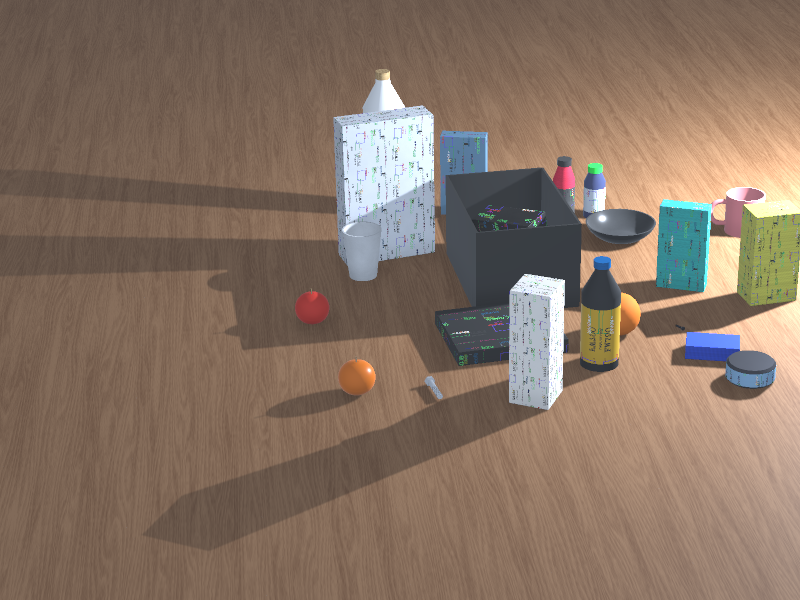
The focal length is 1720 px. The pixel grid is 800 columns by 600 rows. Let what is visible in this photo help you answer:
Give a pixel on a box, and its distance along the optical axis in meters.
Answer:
(683, 245), 3.271 meters

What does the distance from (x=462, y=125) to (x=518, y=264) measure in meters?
1.06

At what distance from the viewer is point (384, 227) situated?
3436mm

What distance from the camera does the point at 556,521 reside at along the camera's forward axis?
2.58m

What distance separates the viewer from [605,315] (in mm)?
2966

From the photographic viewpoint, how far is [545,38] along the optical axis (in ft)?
15.84

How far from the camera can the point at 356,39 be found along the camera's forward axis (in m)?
4.86

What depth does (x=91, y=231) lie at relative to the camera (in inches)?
143.14

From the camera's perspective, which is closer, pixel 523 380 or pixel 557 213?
pixel 523 380

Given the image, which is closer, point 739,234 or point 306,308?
point 306,308

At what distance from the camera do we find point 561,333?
9.490 ft

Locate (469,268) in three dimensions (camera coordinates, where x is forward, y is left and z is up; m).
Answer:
(3.251, -0.132, 0.060)

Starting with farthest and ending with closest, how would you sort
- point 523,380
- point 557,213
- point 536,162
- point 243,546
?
point 536,162, point 557,213, point 523,380, point 243,546

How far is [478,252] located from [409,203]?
1.016ft

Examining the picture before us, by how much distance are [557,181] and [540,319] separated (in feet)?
2.60

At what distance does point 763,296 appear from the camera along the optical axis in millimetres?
3236

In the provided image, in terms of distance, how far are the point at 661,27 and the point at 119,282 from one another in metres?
2.12

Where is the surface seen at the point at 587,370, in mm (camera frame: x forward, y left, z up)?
(3019, -330, -124)
